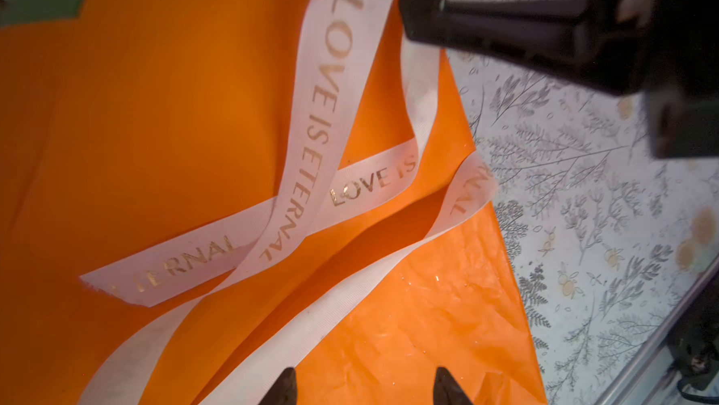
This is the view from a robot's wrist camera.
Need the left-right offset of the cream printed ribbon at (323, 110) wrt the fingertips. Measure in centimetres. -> left: 1.6
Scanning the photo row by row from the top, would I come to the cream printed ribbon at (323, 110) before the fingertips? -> yes
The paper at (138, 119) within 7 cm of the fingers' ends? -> no
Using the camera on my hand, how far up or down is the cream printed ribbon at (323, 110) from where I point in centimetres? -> up: 7.8
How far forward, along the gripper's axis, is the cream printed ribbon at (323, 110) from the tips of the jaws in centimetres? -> 5.6
